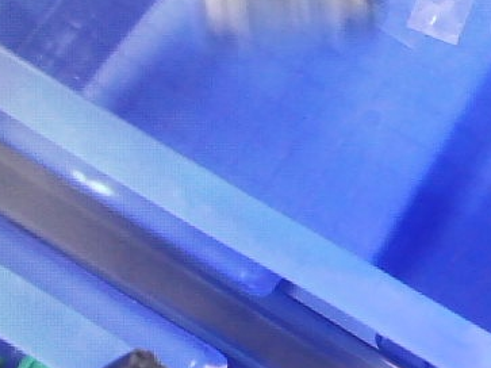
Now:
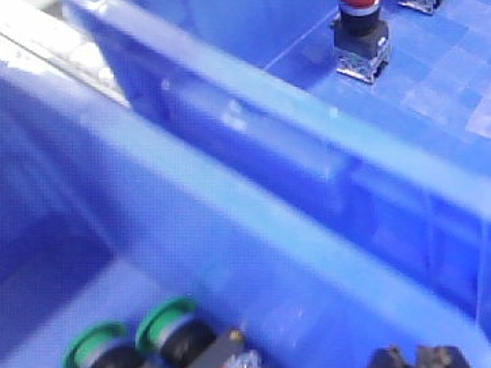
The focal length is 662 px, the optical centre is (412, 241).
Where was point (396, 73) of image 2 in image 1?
out of view
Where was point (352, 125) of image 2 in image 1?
[278, 227]
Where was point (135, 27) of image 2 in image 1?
out of view
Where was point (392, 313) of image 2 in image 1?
out of view
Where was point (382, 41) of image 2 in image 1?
out of view
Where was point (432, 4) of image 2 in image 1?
out of view
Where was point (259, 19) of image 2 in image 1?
out of view
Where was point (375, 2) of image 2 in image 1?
out of view
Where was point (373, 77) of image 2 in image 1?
out of view
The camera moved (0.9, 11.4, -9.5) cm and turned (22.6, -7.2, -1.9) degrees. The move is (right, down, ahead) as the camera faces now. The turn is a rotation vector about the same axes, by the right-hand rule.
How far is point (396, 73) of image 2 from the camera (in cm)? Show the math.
Same point in image 1: out of view, so can't triangulate
Depth ≈ 52.0 cm
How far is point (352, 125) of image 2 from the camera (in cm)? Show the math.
Same point in image 1: (278, 227)
Lens distortion: small
With the camera's turn undone = (278, 227) rotated by (-22.6, 7.2, 1.9) degrees = (354, 495)
Shift in y = 495 - 125 = 370 px
Pixels from centre = 495 - 241 = 254 px
Depth = (focal length · move down - pixels from centre · move ahead) / shift = (662 · 11.4 - 254 · (-9.5)) / 370 = (7546.8 - (-2413)) / 370 = 9959.8 / 370 = 26.9 cm
